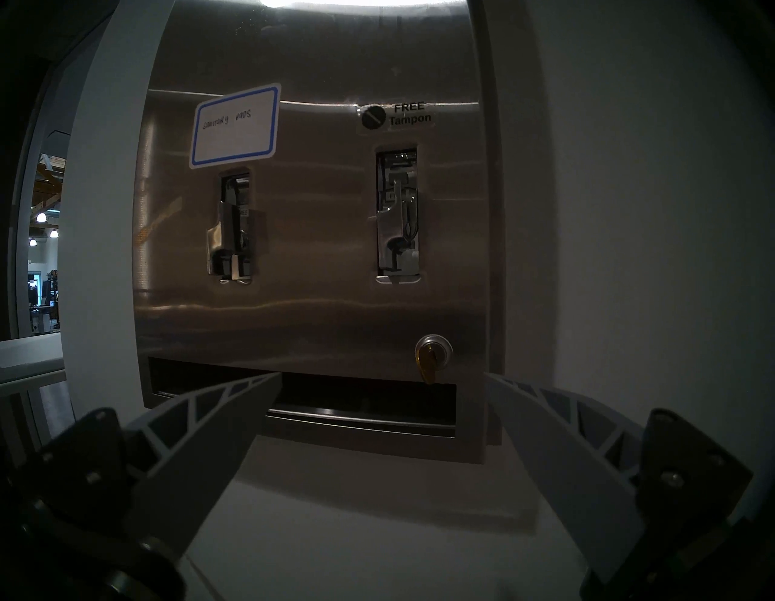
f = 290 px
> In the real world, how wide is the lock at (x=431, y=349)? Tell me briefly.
22 millimeters wide.
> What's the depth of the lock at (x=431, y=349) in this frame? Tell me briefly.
The camera is 181 millimeters from the lock at (x=431, y=349).
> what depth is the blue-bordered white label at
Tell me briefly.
The depth is 207 millimeters.
